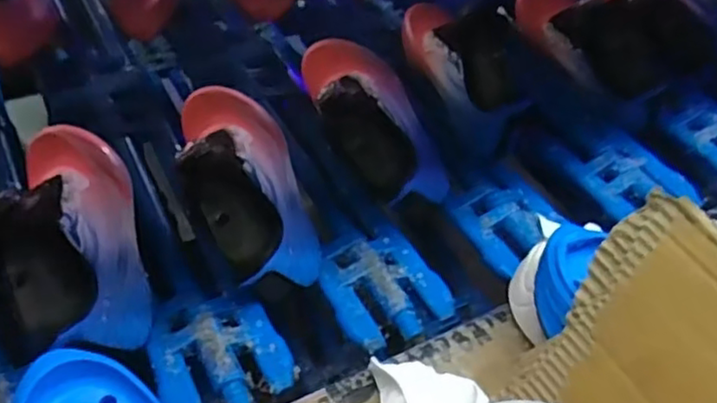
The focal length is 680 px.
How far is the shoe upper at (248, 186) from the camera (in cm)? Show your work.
Endpoints: (207, 86), (269, 272)
True span: about 16.6 cm
Span in pixels = sqrt((269 - 207)^2 + (272 - 86)^2) = 196 px
Depth = focal length * true span / span in pixels = 680 * 16.6 / 196 = 57.6 cm
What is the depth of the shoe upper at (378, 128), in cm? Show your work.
Endpoints: (321, 39), (403, 197)
True span: about 16.8 cm
Span in pixels = sqrt((403 - 321)^2 + (197 - 39)^2) = 178 px
Depth = focal length * true span / span in pixels = 680 * 16.8 / 178 = 64.2 cm
